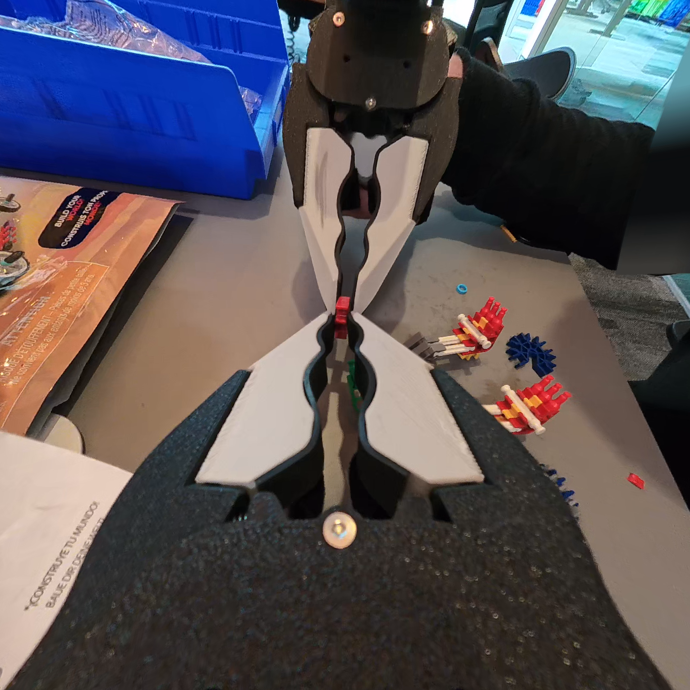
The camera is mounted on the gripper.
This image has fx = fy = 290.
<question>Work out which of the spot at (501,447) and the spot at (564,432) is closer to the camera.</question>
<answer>the spot at (501,447)</answer>
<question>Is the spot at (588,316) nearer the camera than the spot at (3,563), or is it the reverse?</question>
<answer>the spot at (3,563)</answer>
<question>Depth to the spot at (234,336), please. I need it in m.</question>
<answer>0.208 m</answer>
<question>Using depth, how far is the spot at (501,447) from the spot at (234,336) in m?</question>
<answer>0.184 m</answer>
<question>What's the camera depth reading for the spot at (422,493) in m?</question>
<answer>0.062 m</answer>
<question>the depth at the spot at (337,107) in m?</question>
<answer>0.153 m</answer>
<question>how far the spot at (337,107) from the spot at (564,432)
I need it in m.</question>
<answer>0.253 m</answer>
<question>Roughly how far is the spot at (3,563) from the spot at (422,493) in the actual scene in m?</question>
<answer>0.105 m</answer>
